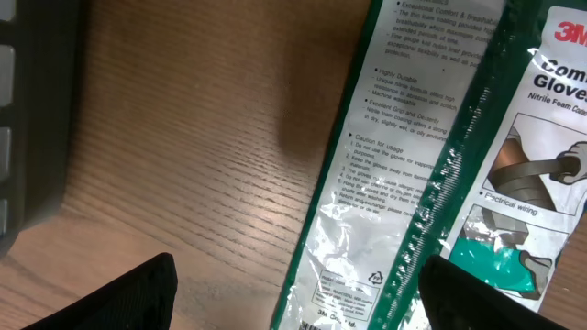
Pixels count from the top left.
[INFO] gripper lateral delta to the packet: 3.9 inches right.
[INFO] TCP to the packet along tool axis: 2.2 inches.
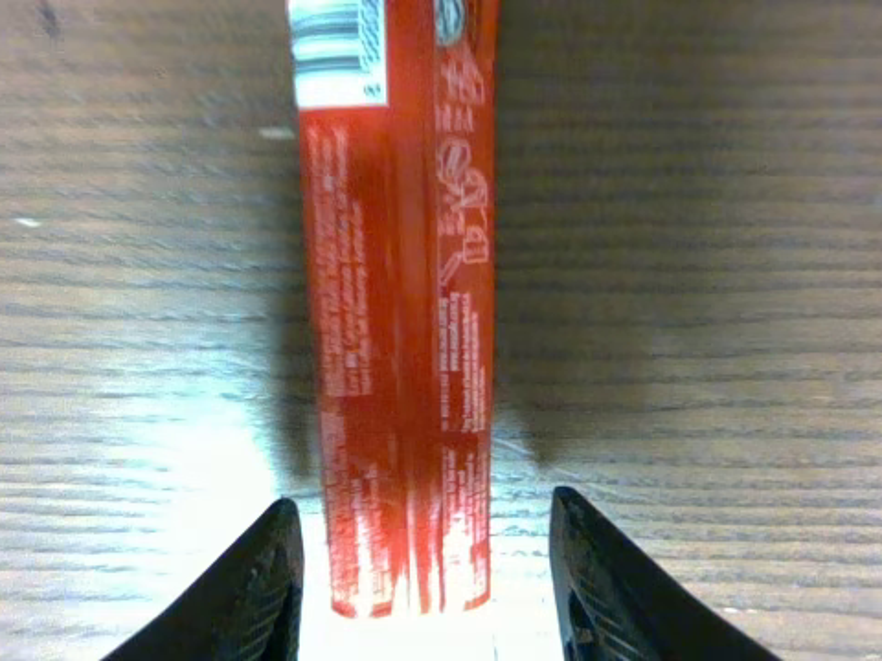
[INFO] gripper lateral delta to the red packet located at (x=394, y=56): 0.1 inches left.
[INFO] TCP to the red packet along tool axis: 0.5 inches.
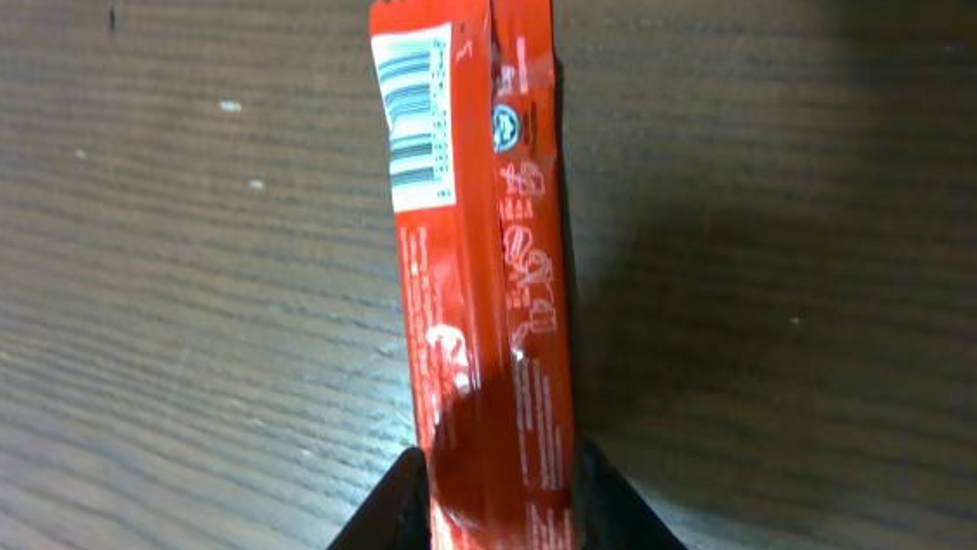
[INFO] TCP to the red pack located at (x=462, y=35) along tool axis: 1.3 inches.
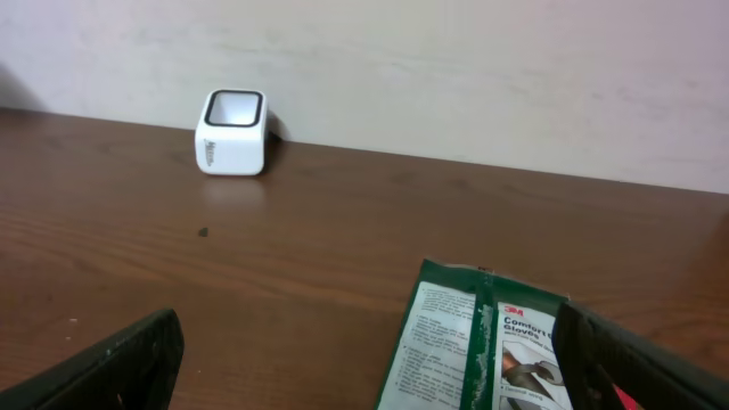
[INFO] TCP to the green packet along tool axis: 4.9 inches.
